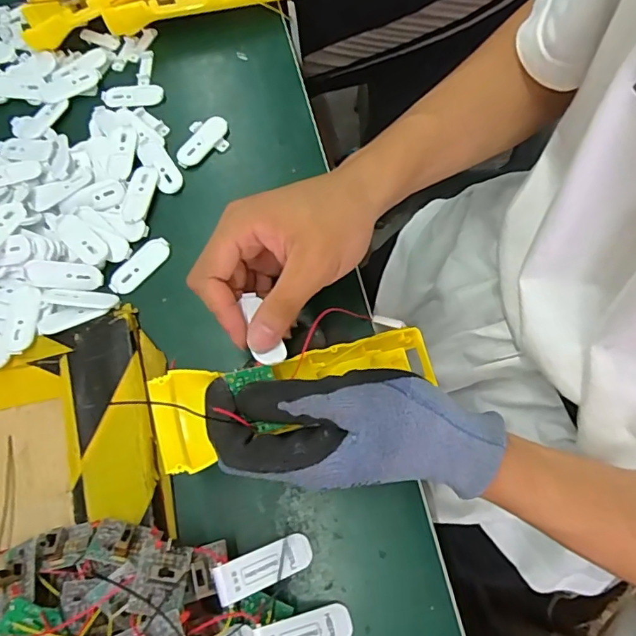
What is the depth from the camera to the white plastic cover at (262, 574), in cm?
28.4
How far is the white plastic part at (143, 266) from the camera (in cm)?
36.3
